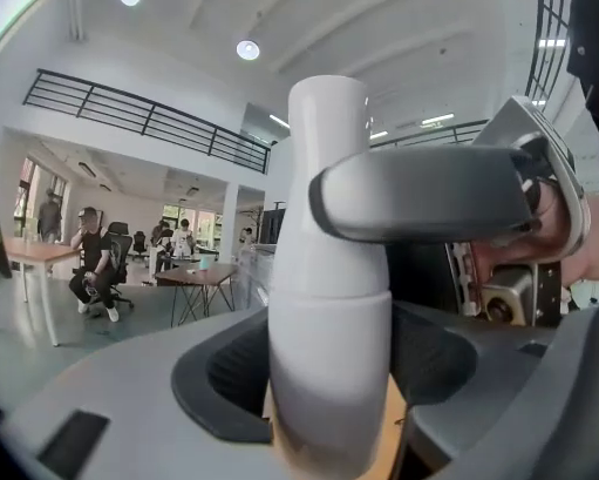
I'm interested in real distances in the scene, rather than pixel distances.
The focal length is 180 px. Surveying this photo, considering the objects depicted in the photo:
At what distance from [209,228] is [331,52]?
1069.8 centimetres

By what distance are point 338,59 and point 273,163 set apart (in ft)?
13.77

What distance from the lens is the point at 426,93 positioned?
4.16m

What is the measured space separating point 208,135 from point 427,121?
331.34 inches

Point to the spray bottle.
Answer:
(328,389)

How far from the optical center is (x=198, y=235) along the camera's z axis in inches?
399.74

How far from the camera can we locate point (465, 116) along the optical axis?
4.31 m

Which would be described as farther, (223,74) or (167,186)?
(167,186)

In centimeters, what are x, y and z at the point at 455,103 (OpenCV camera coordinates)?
(599.7, -519.9, 400.9)

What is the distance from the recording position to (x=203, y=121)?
13.134ft

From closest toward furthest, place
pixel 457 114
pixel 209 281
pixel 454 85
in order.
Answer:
pixel 209 281 → pixel 454 85 → pixel 457 114

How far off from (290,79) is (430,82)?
524.6 centimetres

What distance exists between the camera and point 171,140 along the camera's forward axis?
3688mm

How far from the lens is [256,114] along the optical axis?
20.508 ft

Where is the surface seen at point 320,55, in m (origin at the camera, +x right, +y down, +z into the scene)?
(0.477, -5.900, 3.865)

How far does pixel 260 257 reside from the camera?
1717 mm

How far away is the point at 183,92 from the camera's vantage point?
137.80 inches

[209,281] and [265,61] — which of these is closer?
[209,281]
